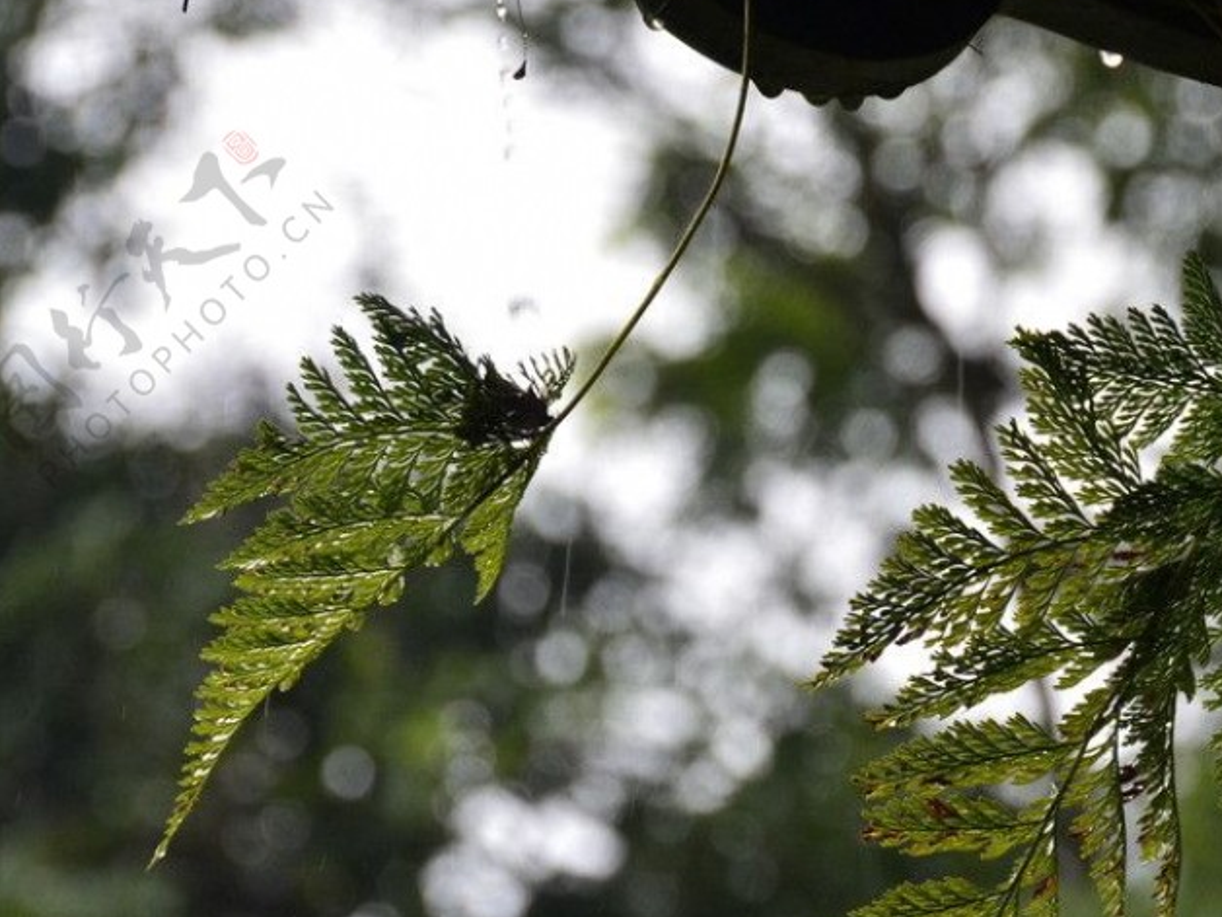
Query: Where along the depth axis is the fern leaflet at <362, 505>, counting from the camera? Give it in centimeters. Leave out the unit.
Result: 60.0
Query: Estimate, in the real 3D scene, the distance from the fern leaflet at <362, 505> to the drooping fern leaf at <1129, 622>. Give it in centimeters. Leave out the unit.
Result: 14.9
